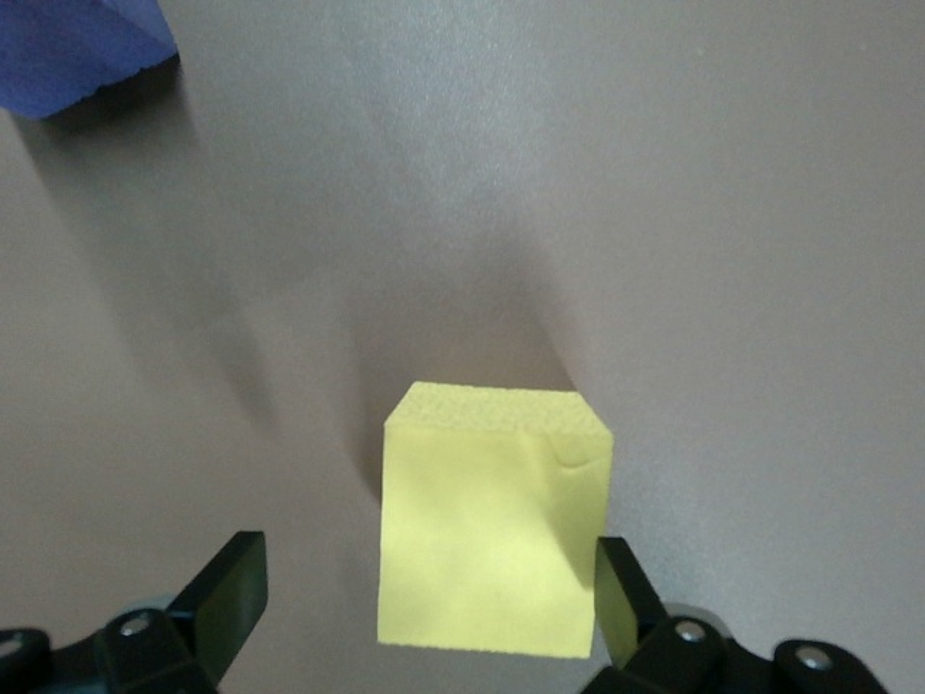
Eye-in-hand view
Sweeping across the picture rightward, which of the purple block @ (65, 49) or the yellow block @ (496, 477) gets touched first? the purple block
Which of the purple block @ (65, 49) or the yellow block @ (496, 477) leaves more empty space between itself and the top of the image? the yellow block
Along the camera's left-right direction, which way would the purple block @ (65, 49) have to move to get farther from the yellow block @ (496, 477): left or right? left
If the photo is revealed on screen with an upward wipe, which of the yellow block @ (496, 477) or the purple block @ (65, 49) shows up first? the yellow block
